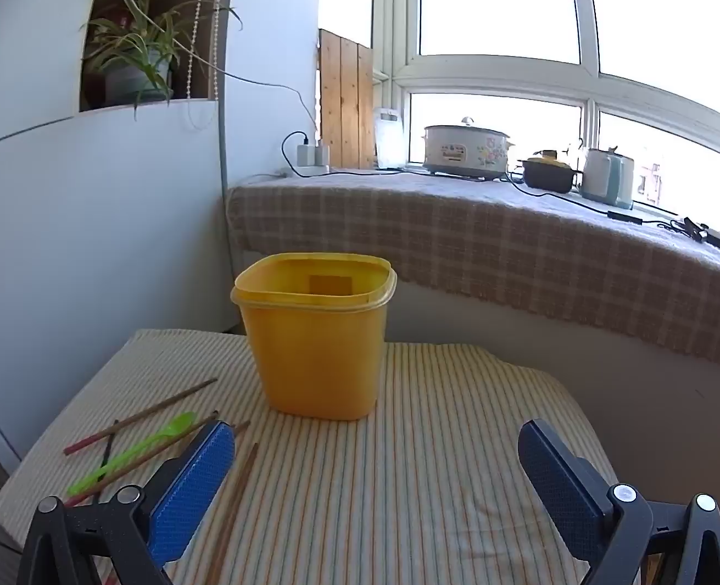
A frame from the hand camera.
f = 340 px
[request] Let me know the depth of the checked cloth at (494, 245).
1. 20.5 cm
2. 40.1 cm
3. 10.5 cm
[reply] 2.
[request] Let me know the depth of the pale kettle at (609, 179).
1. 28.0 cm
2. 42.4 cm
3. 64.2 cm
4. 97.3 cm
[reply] 3.
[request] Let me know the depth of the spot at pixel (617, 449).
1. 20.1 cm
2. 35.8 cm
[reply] 2.
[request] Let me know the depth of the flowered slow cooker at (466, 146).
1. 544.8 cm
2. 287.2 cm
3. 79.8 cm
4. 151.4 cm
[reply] 3.
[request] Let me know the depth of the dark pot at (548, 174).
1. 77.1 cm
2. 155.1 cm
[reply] 1.
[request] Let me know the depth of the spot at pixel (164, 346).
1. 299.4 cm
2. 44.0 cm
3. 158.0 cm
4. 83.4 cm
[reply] 2.
